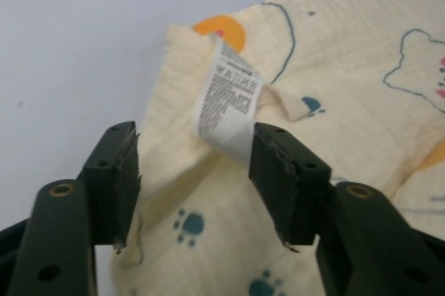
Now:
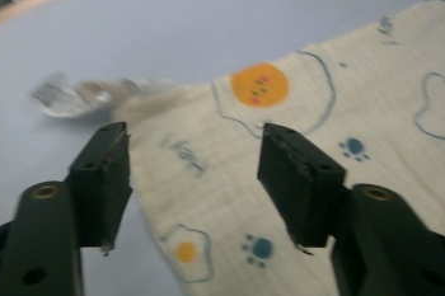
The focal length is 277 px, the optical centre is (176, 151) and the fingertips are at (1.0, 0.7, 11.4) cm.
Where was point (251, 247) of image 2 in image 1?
[182, 224]
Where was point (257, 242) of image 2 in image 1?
[188, 217]
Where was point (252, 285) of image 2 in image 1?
[180, 266]
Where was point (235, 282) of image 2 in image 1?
[165, 264]
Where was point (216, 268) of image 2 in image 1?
[146, 251]
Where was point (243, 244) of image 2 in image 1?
[175, 222]
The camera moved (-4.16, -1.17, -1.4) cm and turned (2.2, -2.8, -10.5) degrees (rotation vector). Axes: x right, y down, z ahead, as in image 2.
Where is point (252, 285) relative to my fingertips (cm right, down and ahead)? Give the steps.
Match in image 1: (180, 266)
Lens distortion: small
With the camera's turn undone = (180, 266) rotated by (-2.2, 2.8, 10.5) degrees = (171, 279)
Parallax in x = 171 - 252 = -81 px
Pixels from centre = 171 - 176 = -5 px
Depth = (focal length · move right - pixels from centre · move ahead) / parallax = (277 · (-4.16) - (-5) · (-1.4)) / (-81) = (-1152.32 - 7) / (-81) = -1159.32 / (-81) = 14.3 cm
Right of the camera = (x - centre x) · depth / focal length = (252 - 176) · 14.3 / 277 = 3.9 cm
Down from the camera = (y - centre y) · depth / focal length = (285 - 151) · 14.3 / 277 = 6.9 cm
Offset = (right, down, depth) - fingertips = (3.9, 6.9, 14.3) - (1.0, 0.7, 11.4) = (2.9, 6.2, 2.9) cm
Would the fingertips close on that exact spot? no
